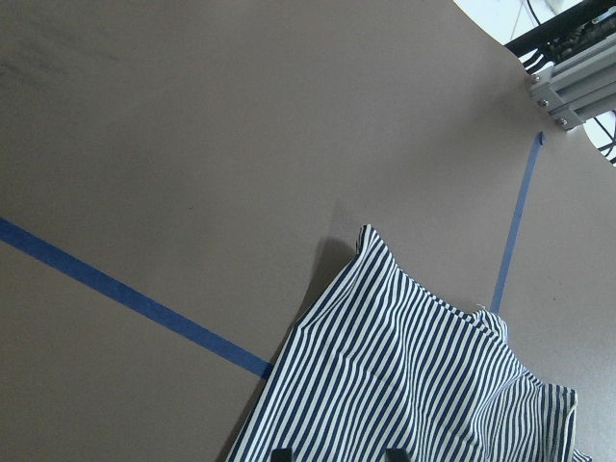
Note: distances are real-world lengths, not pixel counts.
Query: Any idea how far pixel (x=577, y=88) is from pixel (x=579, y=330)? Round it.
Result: 24 cm
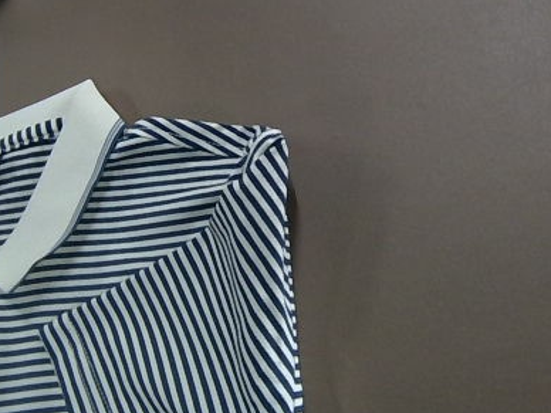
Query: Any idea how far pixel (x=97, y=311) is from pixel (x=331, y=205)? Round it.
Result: 14 cm
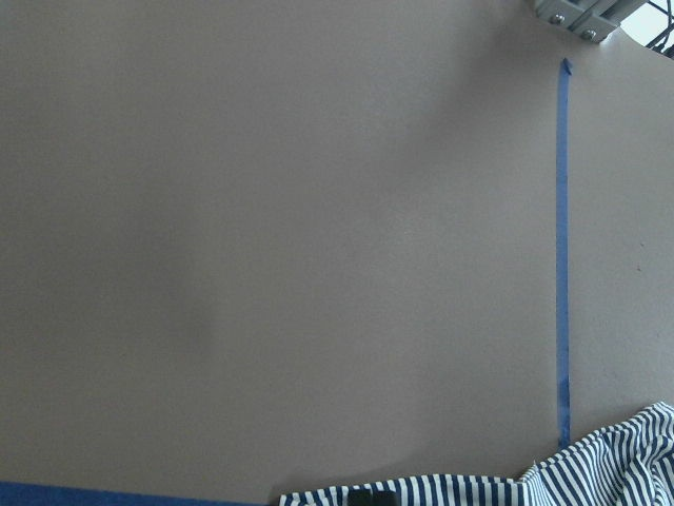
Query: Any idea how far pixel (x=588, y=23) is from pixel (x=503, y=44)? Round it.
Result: 8 cm
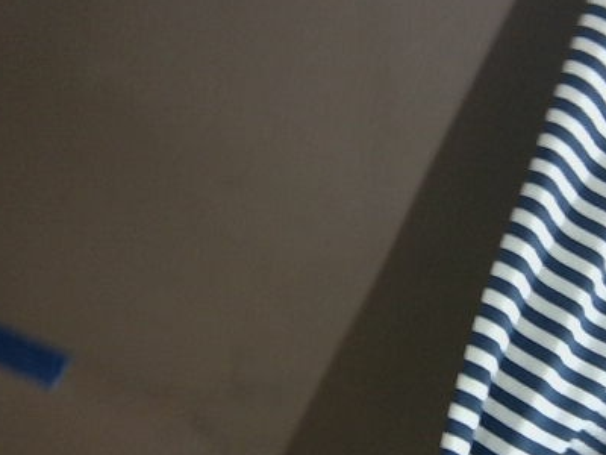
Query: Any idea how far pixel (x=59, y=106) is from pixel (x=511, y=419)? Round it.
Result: 14 cm
